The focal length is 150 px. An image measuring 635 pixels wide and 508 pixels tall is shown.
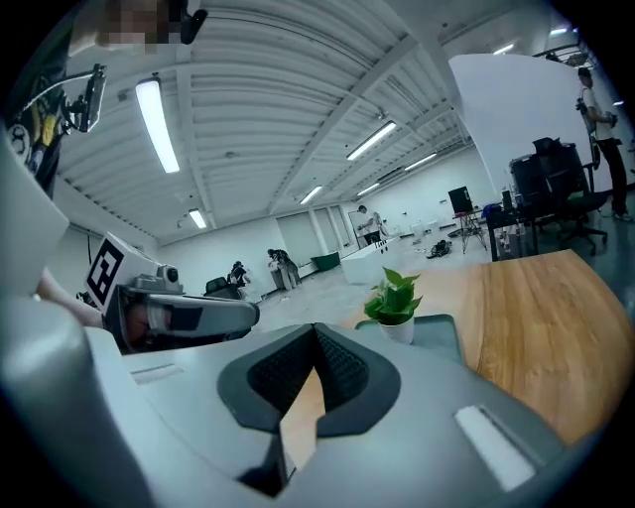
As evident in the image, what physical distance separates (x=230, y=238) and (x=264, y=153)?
325.6 centimetres

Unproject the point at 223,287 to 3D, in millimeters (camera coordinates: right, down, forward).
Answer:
(-1379, 521, 1984)

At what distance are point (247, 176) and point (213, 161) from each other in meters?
0.854

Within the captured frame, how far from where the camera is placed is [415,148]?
11.708 ft

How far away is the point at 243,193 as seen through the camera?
10.804ft

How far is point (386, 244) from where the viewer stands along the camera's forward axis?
3314 mm

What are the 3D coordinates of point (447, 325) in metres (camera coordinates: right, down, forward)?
(0.390, 0.220, 0.335)

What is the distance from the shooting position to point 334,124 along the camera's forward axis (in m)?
1.785

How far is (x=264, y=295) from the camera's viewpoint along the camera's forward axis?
4.820 m

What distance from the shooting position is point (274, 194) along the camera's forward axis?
4.105m

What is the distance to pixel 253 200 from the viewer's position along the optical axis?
3.901m

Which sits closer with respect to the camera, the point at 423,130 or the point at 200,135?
the point at 200,135

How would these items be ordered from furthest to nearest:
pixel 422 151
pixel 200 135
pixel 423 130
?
pixel 422 151, pixel 423 130, pixel 200 135

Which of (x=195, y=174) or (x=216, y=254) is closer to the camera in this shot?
(x=195, y=174)

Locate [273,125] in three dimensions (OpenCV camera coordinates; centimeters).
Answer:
(-60.5, -176.3, 167.5)

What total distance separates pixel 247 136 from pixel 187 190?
5.027 feet

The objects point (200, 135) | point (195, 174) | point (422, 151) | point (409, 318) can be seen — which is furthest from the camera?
point (422, 151)

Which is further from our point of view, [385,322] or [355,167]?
[355,167]

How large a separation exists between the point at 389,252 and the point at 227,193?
3954mm

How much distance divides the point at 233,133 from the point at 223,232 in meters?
3.606

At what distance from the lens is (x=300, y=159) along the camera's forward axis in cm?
270.1

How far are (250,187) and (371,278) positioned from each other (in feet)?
10.939

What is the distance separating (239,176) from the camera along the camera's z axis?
2.537 m
